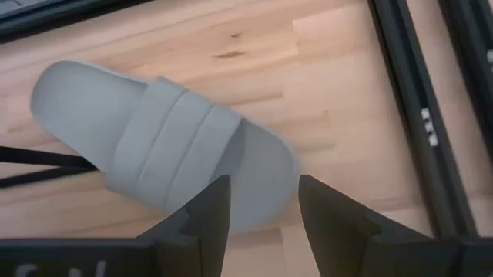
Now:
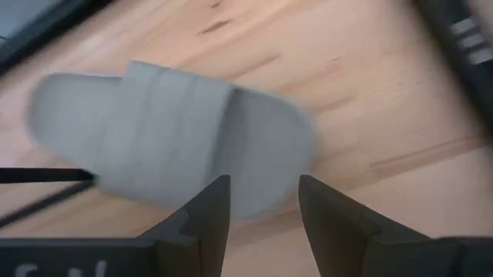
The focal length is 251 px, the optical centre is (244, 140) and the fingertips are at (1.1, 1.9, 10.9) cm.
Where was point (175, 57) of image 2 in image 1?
[188, 72]
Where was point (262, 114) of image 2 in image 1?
[256, 143]
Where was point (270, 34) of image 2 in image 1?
[278, 75]
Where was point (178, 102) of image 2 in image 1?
[191, 122]
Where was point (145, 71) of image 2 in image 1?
[169, 90]
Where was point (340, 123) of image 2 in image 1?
[319, 165]
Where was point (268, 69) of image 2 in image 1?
[269, 105]
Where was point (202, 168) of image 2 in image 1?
[205, 182]
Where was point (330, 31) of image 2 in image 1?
[327, 87]
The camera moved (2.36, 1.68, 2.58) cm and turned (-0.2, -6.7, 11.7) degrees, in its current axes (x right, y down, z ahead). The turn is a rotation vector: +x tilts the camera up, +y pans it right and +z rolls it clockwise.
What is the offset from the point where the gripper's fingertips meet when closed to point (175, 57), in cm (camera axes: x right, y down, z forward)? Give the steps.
Same point in image 1: (188, 72)
Lens distortion: small
With the camera's turn undone = (188, 72) rotated by (0.2, 6.7, -11.7) degrees = (206, 82)
Parallax in x = 206 − 175 = 31 px
Pixels from centre = 206 − 244 = -38 px
Depth = (focal length × move right − pixels from centre × move ahead) / parallax = (251 × 2.36 − (-38) × 2.58) / 31 = (592.36 − (-98.04)) / 31 = 690.4 / 31 = 22.3 cm
Right of the camera = (x − centre x) × depth / focal length = (175 − 244) × 22.3 / 251 = -6.1 cm
Down from the camera = (y − centre y) × depth / focal length = (57 − 140) × 22.3 / 251 = -7.4 cm
Offset = (right, down, depth) − fingertips = (-6.1, -7.4, 22.3) − (1.1, 1.9, 10.9) = (-7.2, -9.3, 11.4) cm
Between the fingers? no
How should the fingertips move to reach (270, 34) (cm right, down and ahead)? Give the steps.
Same point in image 1: (278, 75)
Lens distortion: small
With the camera's turn undone = (278, 75) rotated by (0.2, 6.7, -11.7) degrees = (294, 64)
Parallax in y = 64 − 34 = 30 px
Pixels from centre = 64 − 140 = -76 px
Depth = (focal length × move down − pixels from centre × move ahead) / parallax = (251 × 1.68 − (-76) × 2.58) / 30 = (421.68 − (-196.08)) / 30 = 617.76 / 30 = 20.6 cm
Right of the camera = (x − centre x) × depth / focal length = (270 − 244) × 20.6 / 251 = 2.1 cm
Down from the camera = (y − centre y) × depth / focal length = (34 − 140) × 20.6 / 251 = -8.7 cm
Offset = (right, down, depth) − fingertips = (2.1, -8.7, 20.6) − (1.1, 1.9, 10.9) = (1.0, -10.6, 9.7) cm
Between the fingers? no
